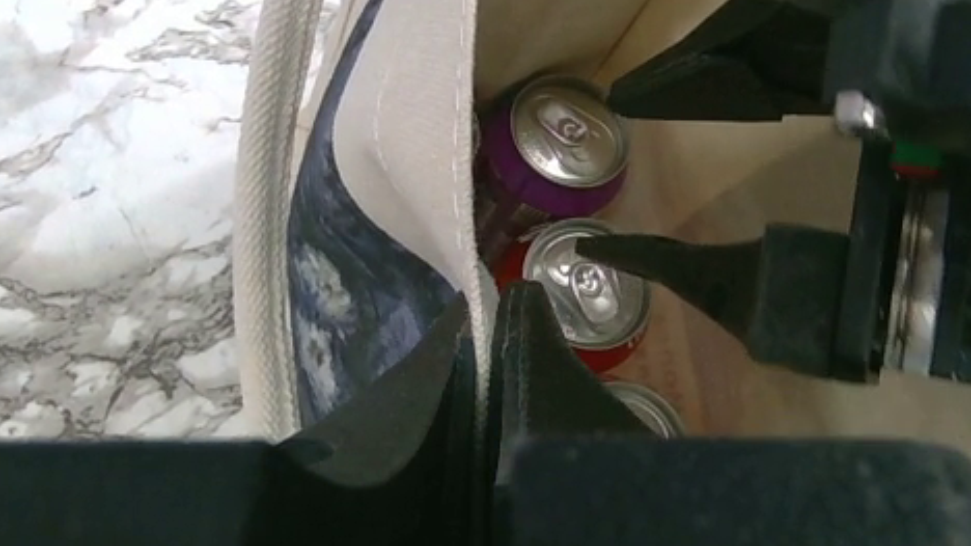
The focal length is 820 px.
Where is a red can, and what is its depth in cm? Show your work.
Position in the image: (602, 306)
Endpoints: (530, 235), (643, 337)
Size in the image = sqrt((643 - 530)**2 + (337 - 235)**2) = 152 px
Actual size ~ 5.9 cm
Depth = focal length * actual size / size in the image = 820 * 5.9 / 152 = 31.8 cm
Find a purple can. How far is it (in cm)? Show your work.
Position in the image: (552, 160)
Endpoints: (512, 98), (564, 216)
Size in the image = sqrt((564 - 512)**2 + (216 - 98)**2) = 129 px
Actual size ~ 5.4 cm
Depth = focal length * actual size / size in the image = 820 * 5.4 / 129 = 34.3 cm
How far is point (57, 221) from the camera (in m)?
0.383
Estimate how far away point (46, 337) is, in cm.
36.2
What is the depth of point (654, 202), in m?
0.362
